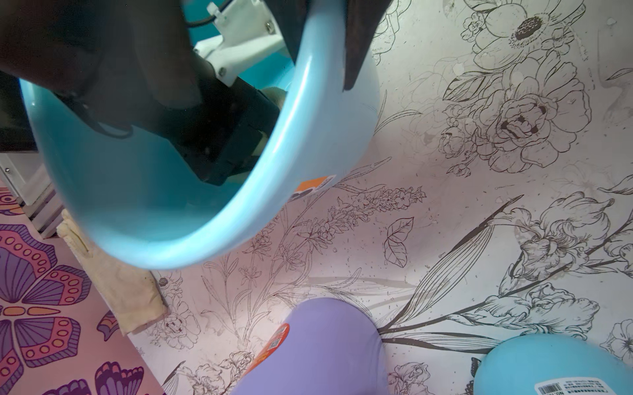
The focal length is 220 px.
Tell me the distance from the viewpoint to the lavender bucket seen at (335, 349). 23.5 cm
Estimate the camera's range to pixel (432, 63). 24.2 cm
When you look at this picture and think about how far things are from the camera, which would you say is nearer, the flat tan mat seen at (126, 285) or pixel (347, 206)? Pixel (347, 206)
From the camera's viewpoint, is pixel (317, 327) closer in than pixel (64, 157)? Nope
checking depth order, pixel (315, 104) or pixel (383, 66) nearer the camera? Pixel (315, 104)
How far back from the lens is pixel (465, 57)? 23.4 cm
